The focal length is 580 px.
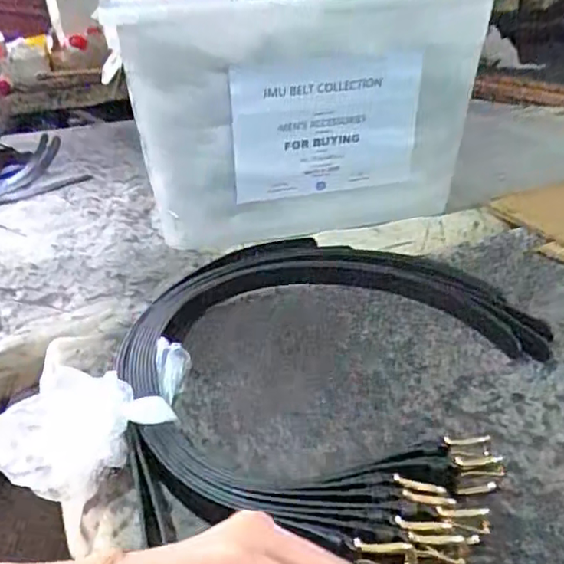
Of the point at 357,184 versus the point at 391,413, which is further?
the point at 357,184

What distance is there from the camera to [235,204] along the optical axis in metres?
0.947

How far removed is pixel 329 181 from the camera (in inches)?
37.68

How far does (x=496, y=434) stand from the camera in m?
0.550

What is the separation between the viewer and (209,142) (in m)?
0.876

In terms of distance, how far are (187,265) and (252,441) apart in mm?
430

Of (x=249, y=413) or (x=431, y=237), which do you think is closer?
(x=249, y=413)

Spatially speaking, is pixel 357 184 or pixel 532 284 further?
pixel 357 184

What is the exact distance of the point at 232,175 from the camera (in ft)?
3.033

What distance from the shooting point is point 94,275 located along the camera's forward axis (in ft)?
2.824

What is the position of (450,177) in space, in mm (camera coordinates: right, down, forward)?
(291, -181, 1022)

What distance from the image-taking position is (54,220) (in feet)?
3.546

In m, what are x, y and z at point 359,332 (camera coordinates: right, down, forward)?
(0.094, 0.061, 0.709)

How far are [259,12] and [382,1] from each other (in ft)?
0.608

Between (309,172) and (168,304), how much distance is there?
0.328m

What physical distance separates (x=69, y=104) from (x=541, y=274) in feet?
6.620

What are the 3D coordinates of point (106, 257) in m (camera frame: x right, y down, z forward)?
(-0.282, -0.038, 0.930)

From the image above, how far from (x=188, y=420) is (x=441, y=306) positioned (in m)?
0.373

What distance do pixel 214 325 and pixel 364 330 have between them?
0.188m

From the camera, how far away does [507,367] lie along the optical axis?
0.647 m

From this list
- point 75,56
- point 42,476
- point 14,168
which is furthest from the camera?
point 75,56

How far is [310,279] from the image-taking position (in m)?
0.827

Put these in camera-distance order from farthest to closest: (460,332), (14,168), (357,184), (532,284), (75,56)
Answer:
(75,56), (14,168), (357,184), (532,284), (460,332)
